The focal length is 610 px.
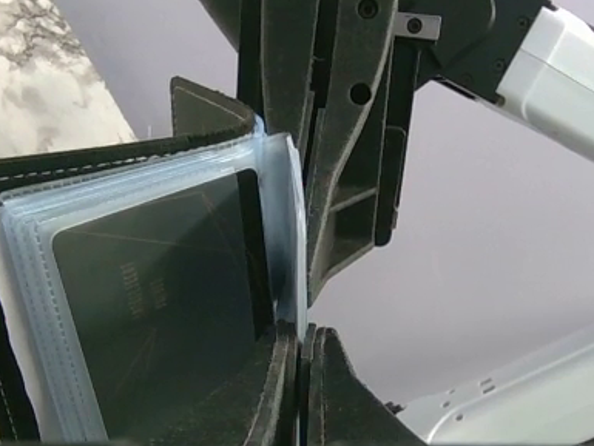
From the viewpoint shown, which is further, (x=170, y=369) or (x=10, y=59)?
(x=10, y=59)

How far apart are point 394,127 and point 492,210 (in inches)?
16.65

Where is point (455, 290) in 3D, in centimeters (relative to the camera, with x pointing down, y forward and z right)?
(7.8, 68.1, 18.2)

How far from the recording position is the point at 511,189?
0.632 meters

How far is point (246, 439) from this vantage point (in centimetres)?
7.7

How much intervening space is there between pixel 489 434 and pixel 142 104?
17.43 inches

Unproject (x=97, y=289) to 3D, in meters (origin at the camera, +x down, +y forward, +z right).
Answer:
(0.015, 0.140, -0.045)

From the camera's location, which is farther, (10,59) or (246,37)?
(10,59)

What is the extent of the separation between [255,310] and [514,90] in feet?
0.665

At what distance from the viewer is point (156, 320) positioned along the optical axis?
0.493 ft

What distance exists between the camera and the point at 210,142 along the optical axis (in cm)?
15.2

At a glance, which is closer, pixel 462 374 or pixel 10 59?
pixel 10 59

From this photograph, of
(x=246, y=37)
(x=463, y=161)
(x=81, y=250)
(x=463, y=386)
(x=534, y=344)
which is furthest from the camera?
(x=534, y=344)

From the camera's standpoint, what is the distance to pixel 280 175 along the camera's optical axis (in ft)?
0.516

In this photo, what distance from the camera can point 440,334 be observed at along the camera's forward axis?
27.72 inches

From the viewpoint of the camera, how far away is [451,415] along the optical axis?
0.378 metres

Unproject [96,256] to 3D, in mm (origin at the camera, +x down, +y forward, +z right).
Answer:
(8, 138, -45)

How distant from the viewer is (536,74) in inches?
11.81

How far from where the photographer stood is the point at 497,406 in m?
0.364

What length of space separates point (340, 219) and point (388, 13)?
8.1 cm

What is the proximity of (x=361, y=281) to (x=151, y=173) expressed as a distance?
55.5 cm

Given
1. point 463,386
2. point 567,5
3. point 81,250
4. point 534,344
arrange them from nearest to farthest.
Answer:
point 81,250 < point 463,386 < point 567,5 < point 534,344

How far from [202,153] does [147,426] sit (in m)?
0.070
